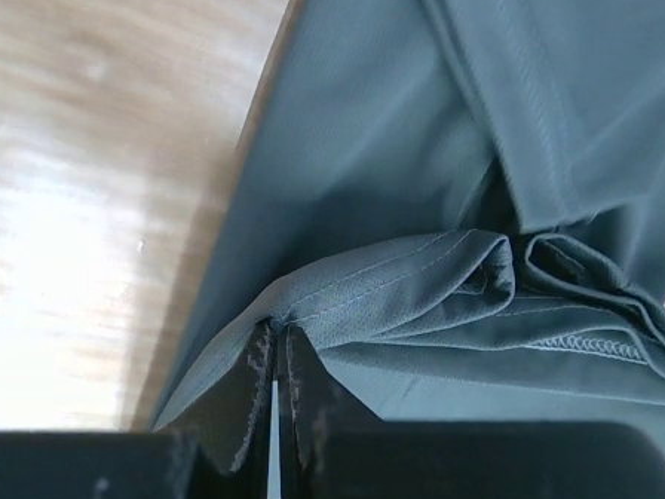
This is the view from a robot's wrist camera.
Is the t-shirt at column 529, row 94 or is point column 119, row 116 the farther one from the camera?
t-shirt at column 529, row 94
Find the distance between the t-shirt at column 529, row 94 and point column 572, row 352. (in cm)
10.9
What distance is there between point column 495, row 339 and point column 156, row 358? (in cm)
12.2
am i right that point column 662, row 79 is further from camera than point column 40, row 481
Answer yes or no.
yes
